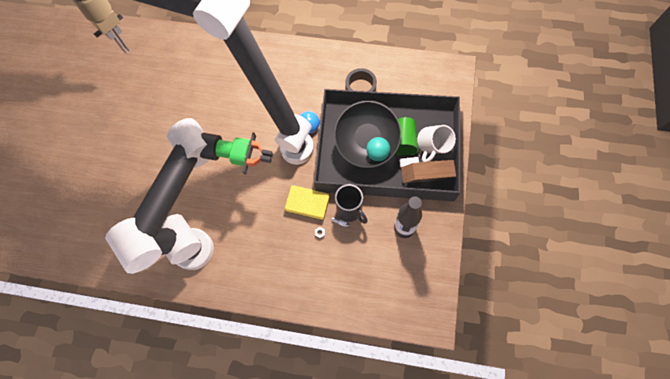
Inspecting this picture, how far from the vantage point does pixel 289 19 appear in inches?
91.33

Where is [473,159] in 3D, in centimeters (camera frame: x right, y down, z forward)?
(61.9, -13.6, 202.5)

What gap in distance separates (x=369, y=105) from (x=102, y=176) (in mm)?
826

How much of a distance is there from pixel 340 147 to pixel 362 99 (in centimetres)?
19.2

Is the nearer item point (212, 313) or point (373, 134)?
point (373, 134)

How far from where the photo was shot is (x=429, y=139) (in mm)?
1243

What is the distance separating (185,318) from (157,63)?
3.192 ft

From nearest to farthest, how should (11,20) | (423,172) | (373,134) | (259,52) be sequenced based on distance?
(259,52), (423,172), (373,134), (11,20)

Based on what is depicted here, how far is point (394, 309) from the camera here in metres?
1.204

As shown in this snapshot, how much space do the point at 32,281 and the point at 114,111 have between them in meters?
0.976

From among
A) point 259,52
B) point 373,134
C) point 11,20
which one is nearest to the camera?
point 259,52

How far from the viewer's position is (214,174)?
4.443 ft

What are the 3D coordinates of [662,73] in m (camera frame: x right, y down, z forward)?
(1.486, -0.529, 2.059)

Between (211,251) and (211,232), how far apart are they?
0.064m

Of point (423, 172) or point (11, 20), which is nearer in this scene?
point (423, 172)

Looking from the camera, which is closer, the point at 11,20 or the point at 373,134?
the point at 373,134

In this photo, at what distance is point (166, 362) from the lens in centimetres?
178.1

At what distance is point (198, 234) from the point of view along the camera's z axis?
125.6cm

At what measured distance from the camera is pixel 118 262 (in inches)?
50.14

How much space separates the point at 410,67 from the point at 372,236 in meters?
0.571

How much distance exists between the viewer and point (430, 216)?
1286 mm

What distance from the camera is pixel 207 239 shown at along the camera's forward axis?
125.1cm

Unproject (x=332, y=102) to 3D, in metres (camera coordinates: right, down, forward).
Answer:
(-0.009, -0.272, 1.415)
